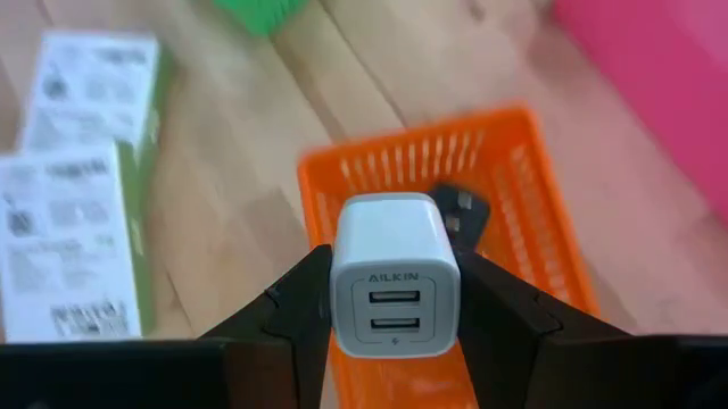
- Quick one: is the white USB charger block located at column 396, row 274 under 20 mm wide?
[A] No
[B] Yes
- [A]
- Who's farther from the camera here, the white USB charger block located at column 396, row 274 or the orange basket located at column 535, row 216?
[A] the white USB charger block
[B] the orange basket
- [B]
